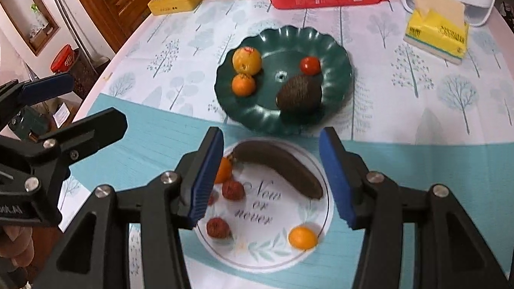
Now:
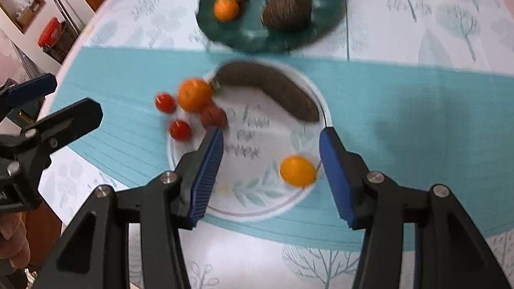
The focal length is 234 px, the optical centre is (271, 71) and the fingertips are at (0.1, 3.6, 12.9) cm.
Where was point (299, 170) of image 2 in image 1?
[304, 237]
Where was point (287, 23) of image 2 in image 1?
[299, 109]
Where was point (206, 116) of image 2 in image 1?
[226, 190]
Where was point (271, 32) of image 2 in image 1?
[284, 114]
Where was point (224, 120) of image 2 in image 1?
[242, 192]
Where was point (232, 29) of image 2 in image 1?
[248, 105]
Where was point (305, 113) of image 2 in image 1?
[311, 191]
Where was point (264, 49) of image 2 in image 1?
[277, 131]
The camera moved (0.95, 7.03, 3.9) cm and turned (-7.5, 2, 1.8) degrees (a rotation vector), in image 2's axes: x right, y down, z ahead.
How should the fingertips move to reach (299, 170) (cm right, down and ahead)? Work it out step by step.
Same point in image 1: (304, 237)
Lens distortion: too large to triangulate
Depth ≈ 20.7 cm
Right of the camera ≈ 2.7 cm
Down from the camera ≈ 9.4 cm
Offset = (right, down, depth) − fingertips = (2.7, 9.4, 20.7) − (0.1, 3.6, 12.9) = (2.6, 5.8, 7.8) cm
Between the fingers? no
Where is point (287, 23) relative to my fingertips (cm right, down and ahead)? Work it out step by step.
Same point in image 1: (299, 109)
Lens distortion: small
Corrected for the turn = (299, 109) rotated by (7.5, -2, -1.8) degrees = (291, 77)
Parallax in y = 77 − 23 = 54 px
Pixels from centre = 77 − 71 = 6 px
Depth = (focal length × move down − pixels from centre × move ahead) / parallax = (234 × 7.03 − 6 × 3.9) / 54 = (1645.02 − 23.4) / 54 = 1621.62 / 54 = 30.0 cm
Right of the camera = (x − centre x) × depth / focal length = (287 − 271) × 30.0 / 234 = 2.1 cm
Down from the camera = (y − centre y) × depth / focal length = (23 − 71) × 30.0 / 234 = -6.2 cm
Offset = (right, down, depth) − fingertips = (2.1, -6.2, 30.0) − (0.1, 3.6, 12.9) = (2.0, -9.8, 17.1) cm
Between the fingers? no
